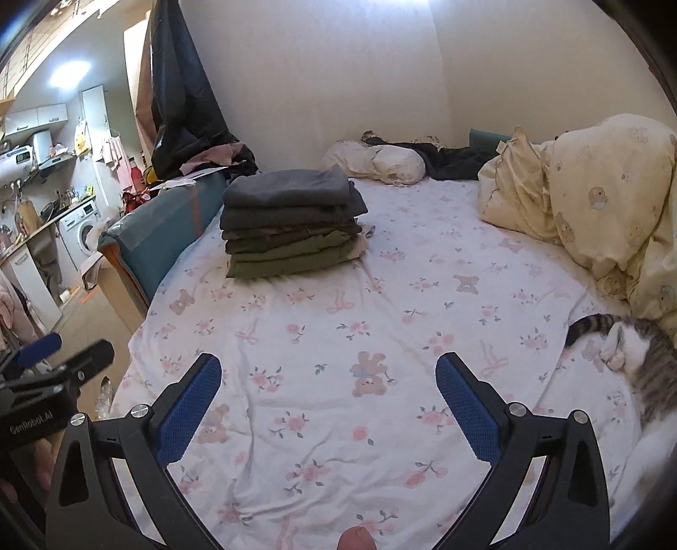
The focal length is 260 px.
Operator: depth from camera for point x=261, y=436
Measure in cm.
Robot: 27.6 cm
Operator: the camera and point x=305, y=357 more than 50 cm apart? True or false?
Robot: false
Operator: Could you check which is nearer to the camera, point x=155, y=129 or point x=196, y=477?
Robot: point x=196, y=477
